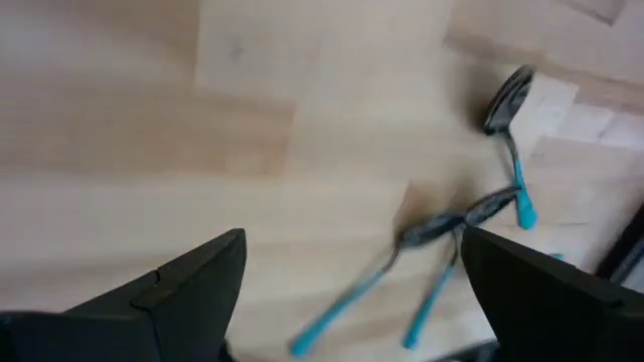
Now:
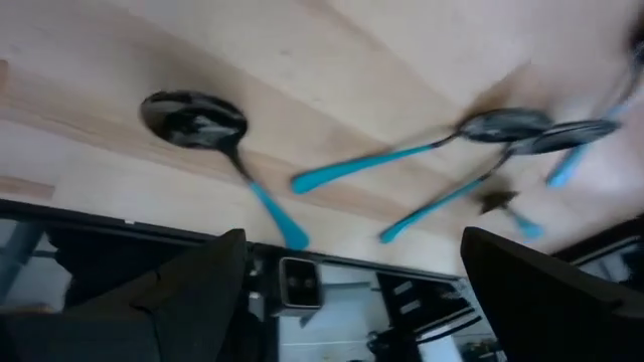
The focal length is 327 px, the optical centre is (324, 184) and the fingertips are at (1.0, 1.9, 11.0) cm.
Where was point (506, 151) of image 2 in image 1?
[455, 235]
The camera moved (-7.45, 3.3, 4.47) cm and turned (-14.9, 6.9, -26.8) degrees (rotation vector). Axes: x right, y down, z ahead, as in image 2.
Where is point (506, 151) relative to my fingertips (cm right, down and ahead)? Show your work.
Same point in image 1: (455, 235)
Lens distortion: small
With the camera's turn undone = (455, 235) rotated by (14.9, -6.9, 26.8) degrees = (394, 194)
Parallax in x = 394 - 506 = -112 px
Pixels from centre = 394 - 324 = 70 px
Depth = (focal length * move right - pixels from centre * move ahead) / parallax = (327 * (-7.45) - 70 * 4.47) / (-112) = (-2436.15 - 312.9) / (-112) = -2749.05 / (-112) = 24.5 cm
Right of the camera = (x - centre x) * depth / focal length = (506 - 324) * 24.5 / 327 = 13.6 cm
Down from the camera = (y - centre y) * depth / focal length = (151 - 184) * 24.5 / 327 = -2.5 cm
Offset = (right, down, depth) - fingertips = (13.6, -2.5, 24.5) - (1.0, 1.9, 11.0) = (12.6, -4.4, 13.5) cm
Between the fingers? no
